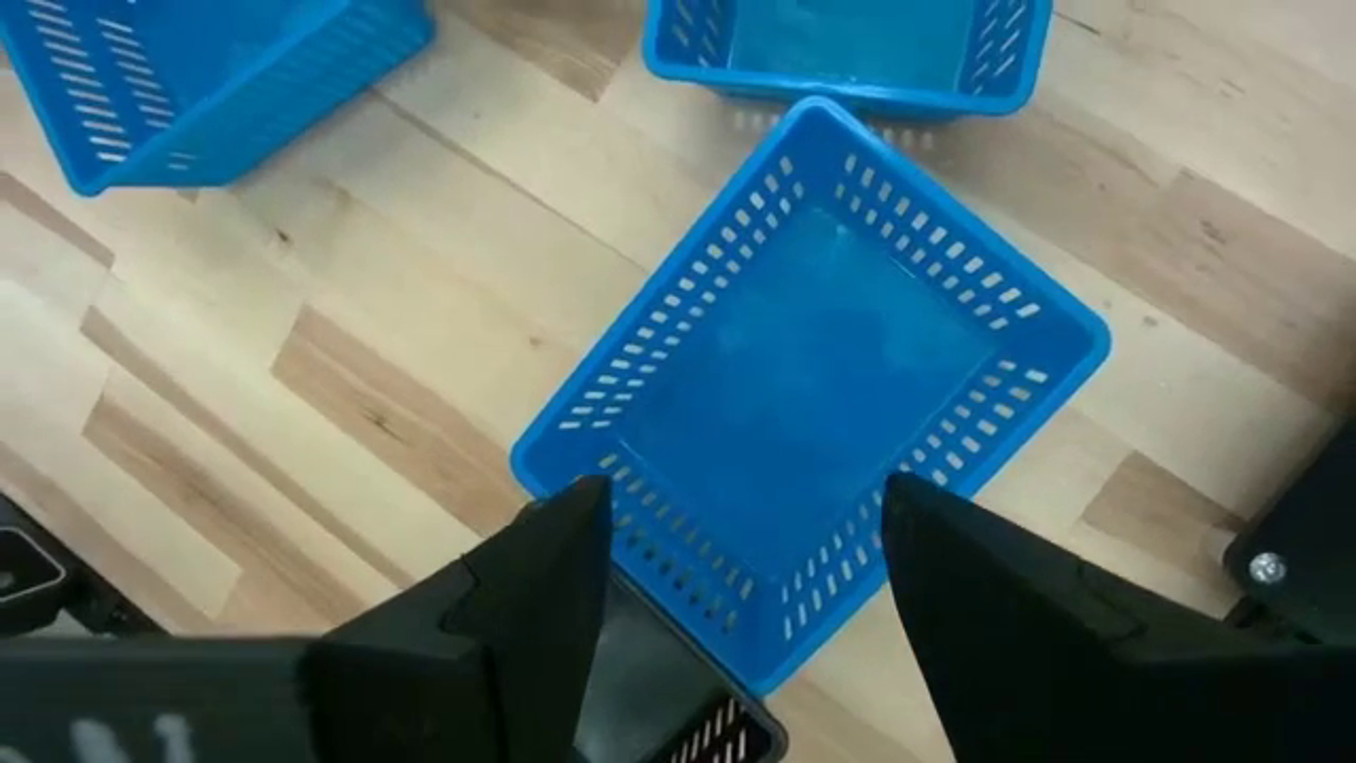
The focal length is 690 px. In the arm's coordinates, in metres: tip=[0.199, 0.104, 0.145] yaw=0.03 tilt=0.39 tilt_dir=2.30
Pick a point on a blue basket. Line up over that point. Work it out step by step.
Blue basket: pixel (844, 346)
Where the gripper would land: (819, 404)
Gap right in the image ≈ 0.009 m
Gap up in the image ≈ 0.023 m
Image right, in the arm's axes = (cos(yaw), sin(yaw)) = (cos(0.03), sin(0.03)) = (1.000, 0.030)
Image up, in the arm's axes = (-sin(yaw), cos(yaw)) = (-0.030, 1.000)
Move = gap right × image right + gap up × image up = 0.009 × (1.000, 0.030) + 0.023 × (-0.030, 1.000) = (0.008, 0.023) m
Goal = tip + move = (0.199, 0.104) + (0.008, 0.023) = (0.207, 0.127) m
Distance to move = √(0.008² + 0.023²) = 0.024 m
Lined up already (within 0.02 m)? 0.024 ≥ 0.02, so no
